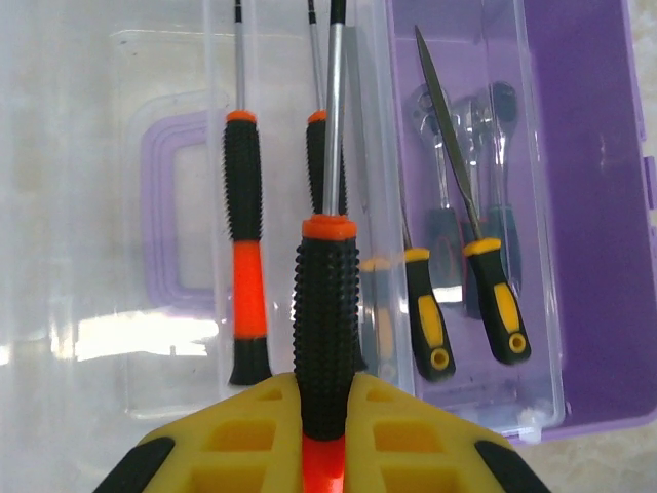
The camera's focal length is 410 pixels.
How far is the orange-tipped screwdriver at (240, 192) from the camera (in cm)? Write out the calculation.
Physical span ≈ 1.2 cm
Opposite edges: (225, 193), (261, 192)
Apparent span = √((261 − 225)² + (193 − 192)²) = 36 px
Distance from the camera = focal length × physical span / apparent span = 410 × 1.2 / 36 = 13.7 cm
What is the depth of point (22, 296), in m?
0.23
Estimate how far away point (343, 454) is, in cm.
8.1
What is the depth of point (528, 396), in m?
0.19
